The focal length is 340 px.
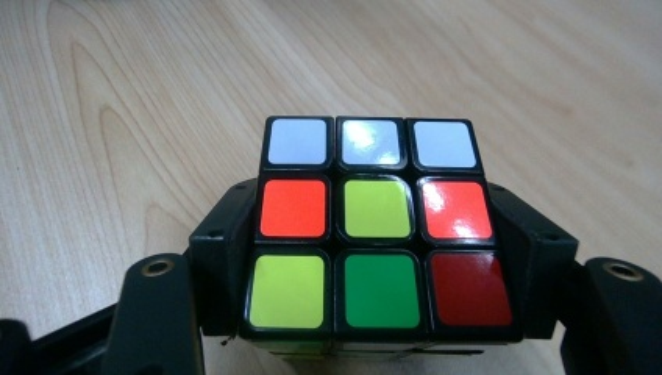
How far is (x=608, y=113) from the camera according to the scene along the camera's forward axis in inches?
8.02

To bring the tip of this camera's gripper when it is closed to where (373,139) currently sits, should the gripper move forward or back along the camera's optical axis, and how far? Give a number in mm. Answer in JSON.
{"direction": "back", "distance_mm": 34}

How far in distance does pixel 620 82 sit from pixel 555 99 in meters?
0.06

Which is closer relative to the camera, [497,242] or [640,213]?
[497,242]

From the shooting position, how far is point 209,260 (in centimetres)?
6.5

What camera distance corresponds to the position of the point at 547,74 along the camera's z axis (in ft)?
0.71

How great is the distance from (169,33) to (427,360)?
0.20 meters

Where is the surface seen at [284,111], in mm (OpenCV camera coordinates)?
(-23, -38, 169)

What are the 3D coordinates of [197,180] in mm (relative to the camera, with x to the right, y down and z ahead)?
(-56, -3, 143)

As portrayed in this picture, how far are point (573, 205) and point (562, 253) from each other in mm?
130

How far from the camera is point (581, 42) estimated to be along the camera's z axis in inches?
9.49

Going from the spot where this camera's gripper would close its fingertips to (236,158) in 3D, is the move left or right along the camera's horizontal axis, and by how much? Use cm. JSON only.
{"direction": "left", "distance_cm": 5.1}

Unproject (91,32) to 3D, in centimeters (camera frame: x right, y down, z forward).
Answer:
(-12.7, -8.3, 17.9)

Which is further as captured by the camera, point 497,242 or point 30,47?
point 30,47

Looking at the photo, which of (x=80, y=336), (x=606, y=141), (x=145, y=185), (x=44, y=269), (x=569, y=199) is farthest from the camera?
(x=606, y=141)

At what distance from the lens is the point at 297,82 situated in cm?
18.1

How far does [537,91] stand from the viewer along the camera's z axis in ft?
0.68

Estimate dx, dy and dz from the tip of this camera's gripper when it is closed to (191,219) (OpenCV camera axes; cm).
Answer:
(-6.4, 0.6, 2.2)

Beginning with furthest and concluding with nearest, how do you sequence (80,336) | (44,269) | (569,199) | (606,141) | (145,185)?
(606,141)
(569,199)
(145,185)
(44,269)
(80,336)

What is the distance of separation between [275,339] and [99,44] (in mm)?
190

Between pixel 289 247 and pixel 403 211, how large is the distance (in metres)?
0.02

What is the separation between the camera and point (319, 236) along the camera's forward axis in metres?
0.07

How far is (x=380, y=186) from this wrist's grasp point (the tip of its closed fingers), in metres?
0.04

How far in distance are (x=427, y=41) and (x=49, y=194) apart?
0.21 meters

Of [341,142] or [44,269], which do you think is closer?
[341,142]

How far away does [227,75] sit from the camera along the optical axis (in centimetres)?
17.6

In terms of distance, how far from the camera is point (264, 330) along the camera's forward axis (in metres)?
0.06
